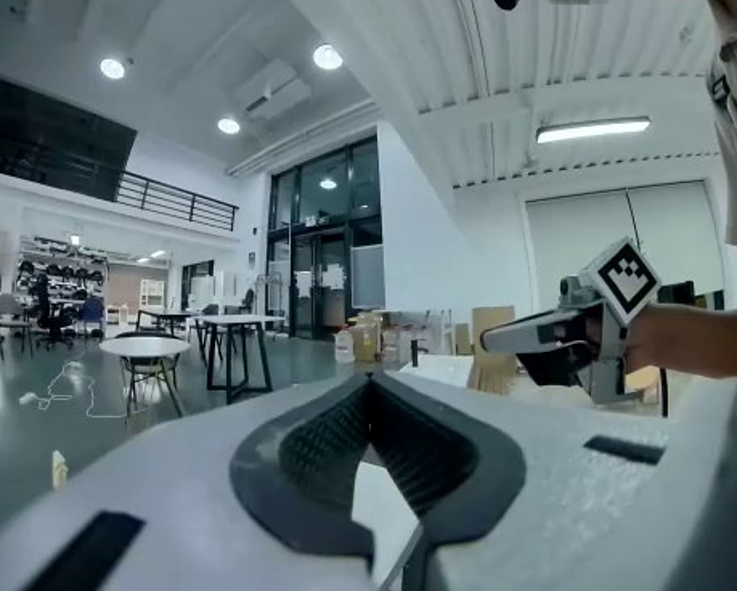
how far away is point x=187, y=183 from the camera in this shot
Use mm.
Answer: 5058 mm
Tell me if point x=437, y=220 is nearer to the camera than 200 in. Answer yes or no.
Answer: Yes
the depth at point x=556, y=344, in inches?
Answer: 8.3 in
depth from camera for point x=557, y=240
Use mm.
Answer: 3112 mm
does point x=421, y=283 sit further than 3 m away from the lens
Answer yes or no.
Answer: Yes
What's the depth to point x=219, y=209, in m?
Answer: 6.014 m
